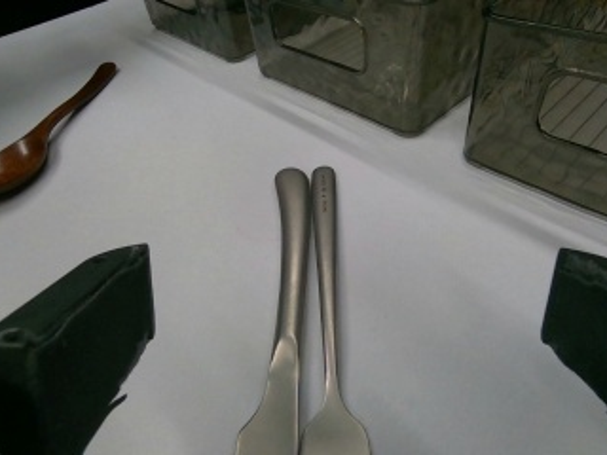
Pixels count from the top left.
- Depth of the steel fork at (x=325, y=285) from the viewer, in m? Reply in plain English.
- The steel fork at (x=325, y=285) appears at a camera distance of 0.175 metres.
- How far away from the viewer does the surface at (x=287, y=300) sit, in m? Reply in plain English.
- The surface at (x=287, y=300) appears at a camera distance of 0.174 metres.
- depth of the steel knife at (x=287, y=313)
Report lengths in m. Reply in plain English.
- The steel knife at (x=287, y=313) lies at roughly 0.169 metres from the camera.
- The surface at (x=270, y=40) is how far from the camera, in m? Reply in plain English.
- The distance between the lens and the surface at (x=270, y=40) is 0.290 metres.
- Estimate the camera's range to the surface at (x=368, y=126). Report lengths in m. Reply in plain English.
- Seen from the camera, the surface at (x=368, y=126) lies at a depth of 0.256 metres.
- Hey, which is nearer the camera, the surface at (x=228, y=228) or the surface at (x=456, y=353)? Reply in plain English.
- Between the surface at (x=228, y=228) and the surface at (x=456, y=353), the lens is nearest to the surface at (x=456, y=353).
